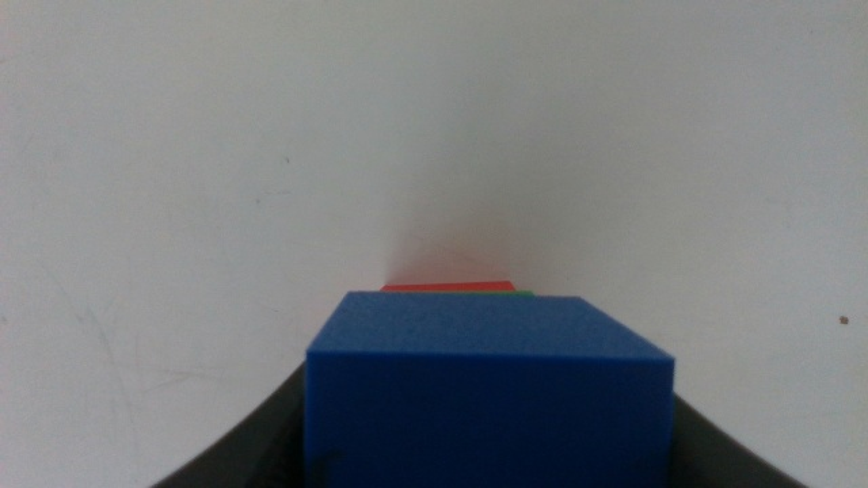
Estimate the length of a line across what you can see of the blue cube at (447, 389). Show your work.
Physical size ≈ 5.4 cm
Endpoints: (305, 389), (672, 389)
Apparent size = 672 - 305 = 367 px
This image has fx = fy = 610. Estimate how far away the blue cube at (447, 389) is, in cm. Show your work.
Distance from the camera = focal length × physical size / apparent size = 610 × 5.4 / 367 = 9.0 cm
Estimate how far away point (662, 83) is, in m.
0.236
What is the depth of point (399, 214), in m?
0.237
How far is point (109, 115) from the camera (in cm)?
23.8
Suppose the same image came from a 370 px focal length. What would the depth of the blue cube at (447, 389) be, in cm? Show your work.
Distance from the camera = focal length × physical size / apparent size = 370 × 5.4 / 367 = 5.4 cm
